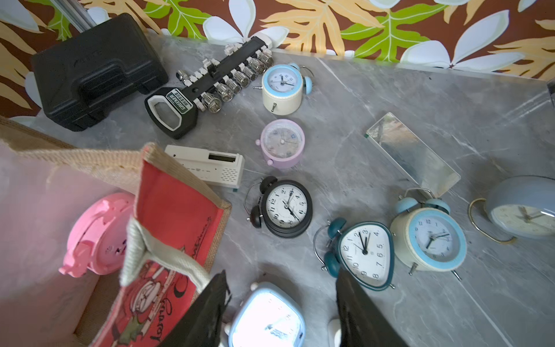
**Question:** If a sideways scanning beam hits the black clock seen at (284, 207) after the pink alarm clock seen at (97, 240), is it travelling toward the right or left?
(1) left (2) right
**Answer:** 2

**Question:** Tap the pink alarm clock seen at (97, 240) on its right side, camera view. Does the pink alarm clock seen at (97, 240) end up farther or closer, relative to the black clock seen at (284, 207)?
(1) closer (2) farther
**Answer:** 2

